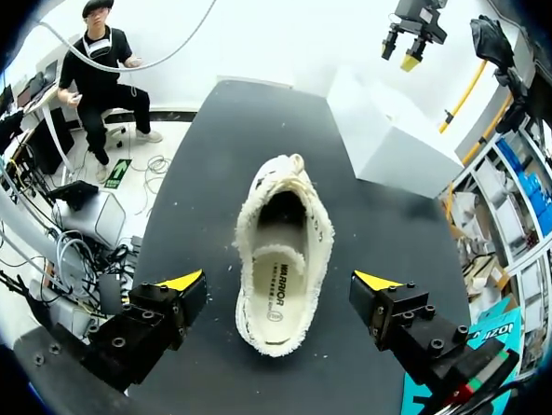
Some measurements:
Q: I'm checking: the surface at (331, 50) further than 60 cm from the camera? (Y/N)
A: Y
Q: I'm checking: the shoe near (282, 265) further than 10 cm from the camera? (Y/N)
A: Y
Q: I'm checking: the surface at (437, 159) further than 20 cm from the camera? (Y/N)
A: Y
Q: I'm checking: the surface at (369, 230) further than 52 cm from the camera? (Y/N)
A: N
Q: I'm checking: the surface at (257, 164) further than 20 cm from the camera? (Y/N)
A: Y
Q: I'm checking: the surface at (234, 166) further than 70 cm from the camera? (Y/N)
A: N
